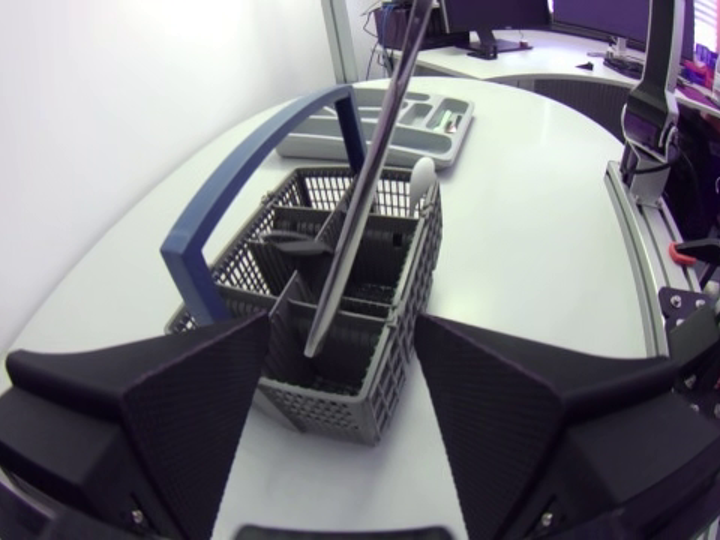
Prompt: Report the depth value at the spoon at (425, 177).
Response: 287 millimetres

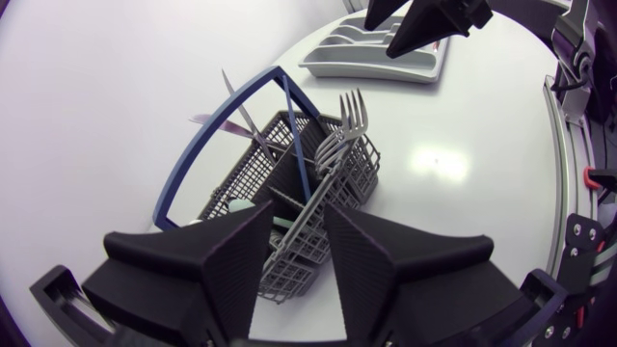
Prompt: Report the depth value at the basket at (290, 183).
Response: 277 millimetres

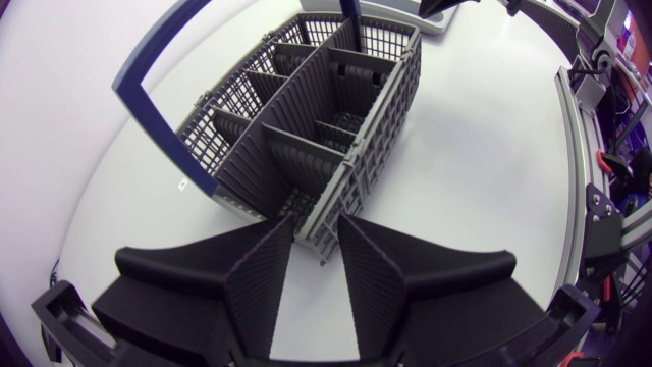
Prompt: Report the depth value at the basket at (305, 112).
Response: 207 millimetres

